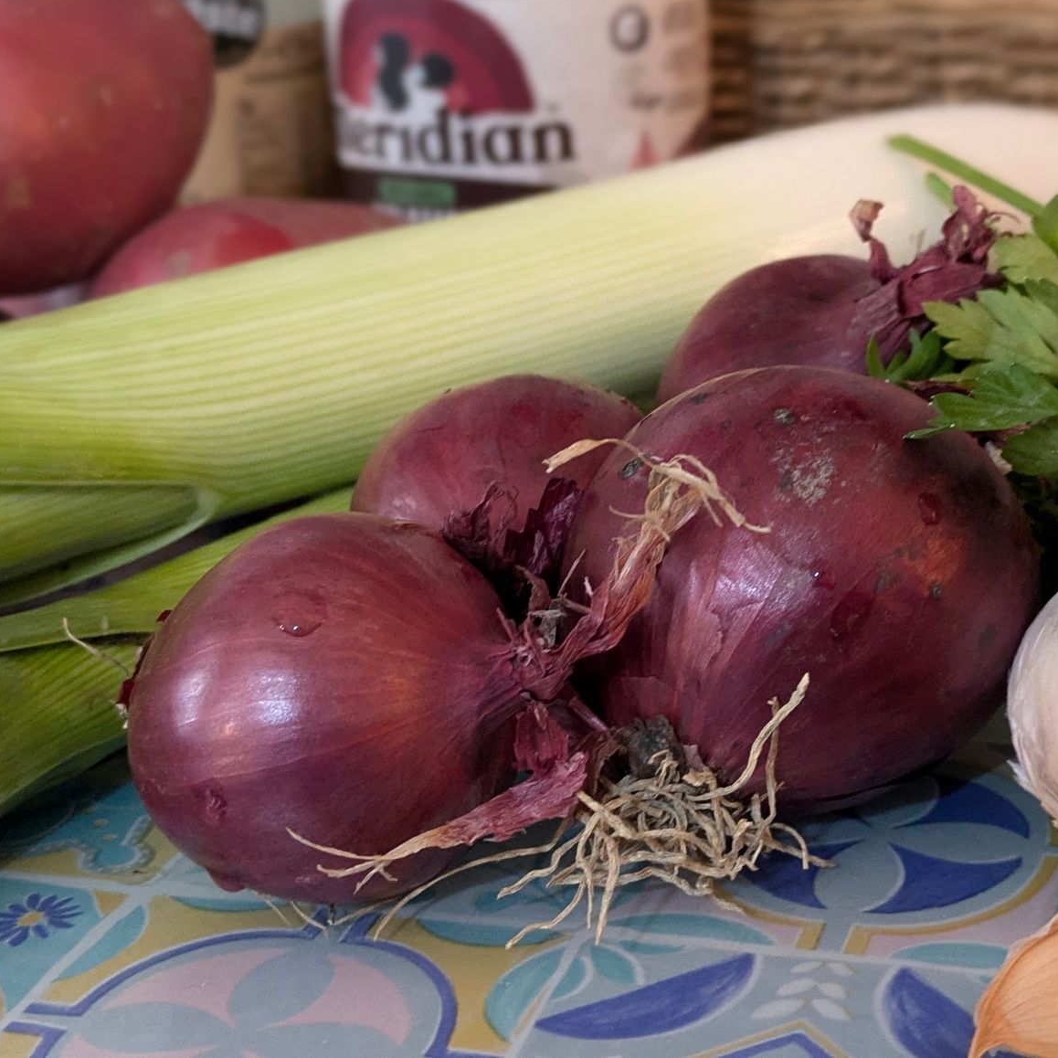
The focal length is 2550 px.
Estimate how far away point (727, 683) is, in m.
0.374
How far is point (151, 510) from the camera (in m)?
0.455
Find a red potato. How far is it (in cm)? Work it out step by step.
Pixel: (229, 238)
Edges: (96, 280), (395, 216)
Size in pixels = √((395 − 96)² + (280 − 216)²) = 306 px
Actual size ≈ 6.5 cm
Distance = focal length × actual size ÷ size in pixels = 2550 × 6.5 ÷ 306 = 54.2 cm
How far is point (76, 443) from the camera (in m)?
0.442
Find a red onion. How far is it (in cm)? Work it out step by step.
Pixel: (818, 581)
Edges: (597, 480), (1007, 672)
Size in pixels = √((1007 − 597)² + (672 − 480)²) = 453 px
Actual size ≈ 6.7 cm
Distance = focal length × actual size ÷ size in pixels = 2550 × 6.7 ÷ 453 = 37.7 cm
